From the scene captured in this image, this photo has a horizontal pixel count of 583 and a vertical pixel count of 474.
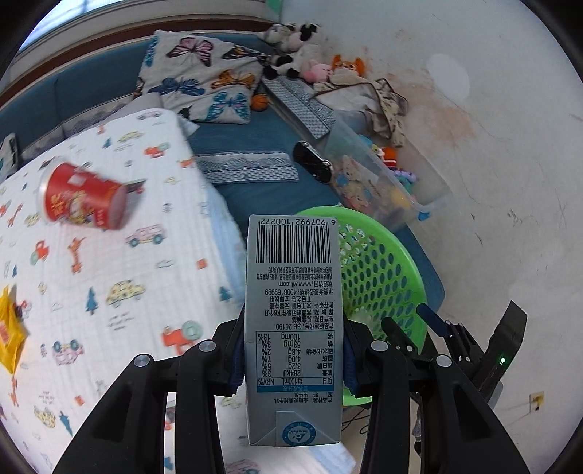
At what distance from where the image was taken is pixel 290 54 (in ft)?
2.651

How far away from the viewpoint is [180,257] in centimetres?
23.0

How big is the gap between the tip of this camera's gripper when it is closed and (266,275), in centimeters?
4.7

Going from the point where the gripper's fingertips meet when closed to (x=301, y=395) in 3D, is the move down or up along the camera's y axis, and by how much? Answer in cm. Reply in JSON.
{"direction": "down", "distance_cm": 2.5}

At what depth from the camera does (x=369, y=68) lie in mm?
699

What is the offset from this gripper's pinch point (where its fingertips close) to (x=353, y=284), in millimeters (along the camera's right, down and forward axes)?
(127, 38, 306)

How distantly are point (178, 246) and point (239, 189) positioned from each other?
48.2 cm

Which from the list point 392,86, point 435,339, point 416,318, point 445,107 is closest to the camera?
point 416,318

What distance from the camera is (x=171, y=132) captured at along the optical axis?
12.37 inches

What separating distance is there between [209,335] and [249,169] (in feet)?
2.101

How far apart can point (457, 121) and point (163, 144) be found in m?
0.862

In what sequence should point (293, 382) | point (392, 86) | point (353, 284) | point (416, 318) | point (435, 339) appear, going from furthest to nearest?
1. point (435, 339)
2. point (392, 86)
3. point (353, 284)
4. point (416, 318)
5. point (293, 382)

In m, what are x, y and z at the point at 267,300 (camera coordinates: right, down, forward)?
(-0.009, 0.021, 0.089)

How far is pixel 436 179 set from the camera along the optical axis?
683mm

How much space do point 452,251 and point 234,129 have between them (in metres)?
1.018

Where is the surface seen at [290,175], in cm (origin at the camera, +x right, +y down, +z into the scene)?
(-0.1, -25.6, 76.2)

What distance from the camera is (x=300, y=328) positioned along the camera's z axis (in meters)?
0.087

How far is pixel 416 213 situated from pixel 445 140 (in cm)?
33.8

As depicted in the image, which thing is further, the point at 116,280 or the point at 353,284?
the point at 353,284

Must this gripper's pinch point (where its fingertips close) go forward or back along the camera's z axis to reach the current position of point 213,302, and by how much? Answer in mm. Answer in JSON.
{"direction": "forward", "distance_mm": 89}

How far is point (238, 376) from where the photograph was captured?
0.073 metres

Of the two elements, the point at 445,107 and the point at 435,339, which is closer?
the point at 445,107

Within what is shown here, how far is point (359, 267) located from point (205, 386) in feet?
1.249

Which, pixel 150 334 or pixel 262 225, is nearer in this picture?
pixel 262 225

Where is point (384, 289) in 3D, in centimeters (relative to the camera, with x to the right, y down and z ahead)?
(17.0, 7.5, 37.7)

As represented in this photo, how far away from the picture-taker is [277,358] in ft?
0.270

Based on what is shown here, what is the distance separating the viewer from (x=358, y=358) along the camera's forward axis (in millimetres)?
75
